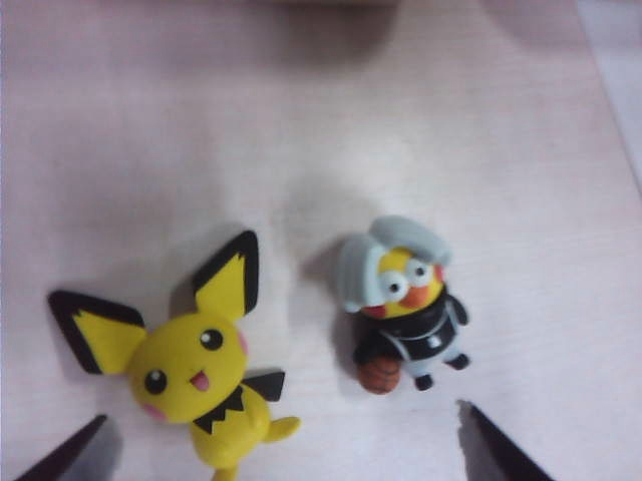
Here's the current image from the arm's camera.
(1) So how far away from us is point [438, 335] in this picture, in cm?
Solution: Roughly 15.4cm
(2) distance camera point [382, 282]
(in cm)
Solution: Roughly 14.5cm
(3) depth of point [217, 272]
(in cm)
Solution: Roughly 14.8cm
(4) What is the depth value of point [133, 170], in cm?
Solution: Roughly 15.3cm
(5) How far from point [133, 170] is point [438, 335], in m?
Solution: Roughly 0.117m
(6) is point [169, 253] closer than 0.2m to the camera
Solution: Yep
